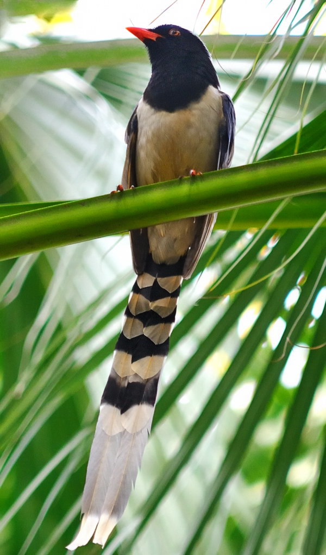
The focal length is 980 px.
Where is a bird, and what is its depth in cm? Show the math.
Location: (160, 257)
Edge pixels: (102, 545), (195, 36)
Apparent size = √((195 - 102)² + (545 - 36)²) = 517 px
Real size ≈ 54.0 cm
Distance = focal length × real size / apparent size = 980 × 54.0 / 517 = 102.4 cm
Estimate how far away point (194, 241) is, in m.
1.05
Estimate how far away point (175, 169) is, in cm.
104.0
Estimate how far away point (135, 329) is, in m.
0.95
